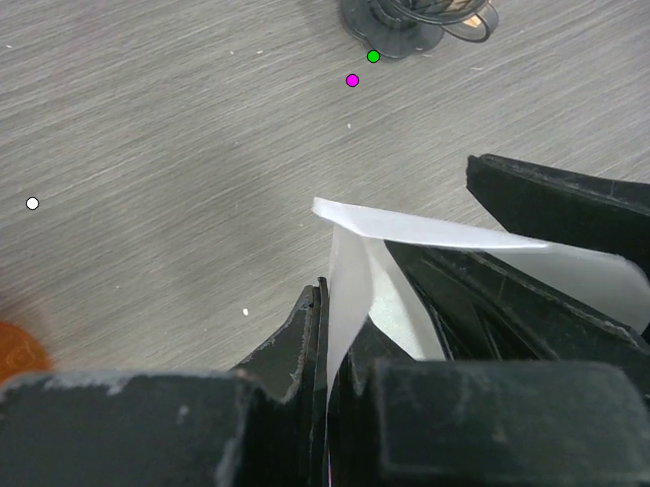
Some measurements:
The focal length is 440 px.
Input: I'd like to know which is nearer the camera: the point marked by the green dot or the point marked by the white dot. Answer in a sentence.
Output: The point marked by the white dot sits closer.
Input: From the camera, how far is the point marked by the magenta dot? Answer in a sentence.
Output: The camera is 36.6 cm from the point marked by the magenta dot.
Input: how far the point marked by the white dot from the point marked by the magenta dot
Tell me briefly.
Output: Approximately 26.2 cm.
